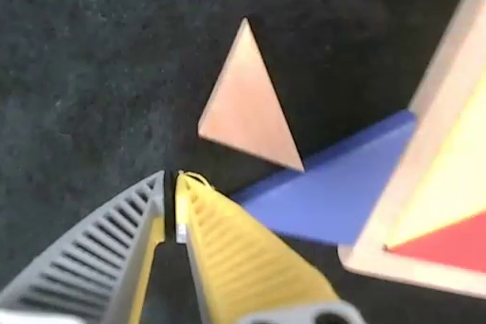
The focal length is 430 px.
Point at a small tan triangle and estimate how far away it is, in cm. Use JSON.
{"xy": [248, 101], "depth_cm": 12.7}
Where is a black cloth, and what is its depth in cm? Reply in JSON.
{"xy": [43, 41], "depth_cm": 12.1}
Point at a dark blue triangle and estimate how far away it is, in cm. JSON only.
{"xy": [326, 192], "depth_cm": 13.2}
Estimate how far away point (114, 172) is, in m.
0.138
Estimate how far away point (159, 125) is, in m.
0.131
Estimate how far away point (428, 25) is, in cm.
11.9
